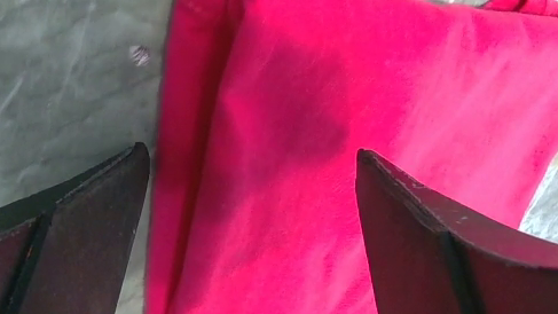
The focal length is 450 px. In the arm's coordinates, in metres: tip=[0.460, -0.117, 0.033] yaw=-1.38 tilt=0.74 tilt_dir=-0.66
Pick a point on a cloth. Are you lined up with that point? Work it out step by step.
Cloth: at (299, 67)
Going straight down, the gripper lands at: (248, 156)
Error right in the image ≈ 0.017 m
Error up in the image ≈ 0.029 m
Image right, in the arm's axes = (cos(yaw), sin(yaw)) = (cos(-1.38), sin(-1.38)) = (0.190, -0.982)
Image up, in the arm's axes = (-sin(yaw), cos(yaw)) = (0.982, 0.190)
Move = error right × image right + error up × image up = 0.017 × (0.190, -0.982) + 0.029 × (0.982, 0.190) = (0.032, -0.011) m
New position = tip + move = (0.460, -0.117) + (0.032, -0.011) = (0.492, -0.128) m
Distance to move = √(0.032² + (-0.011)²) = 0.034 m
Lined up (within 0.02 m)? 0.034 ≥ 0.02, so no
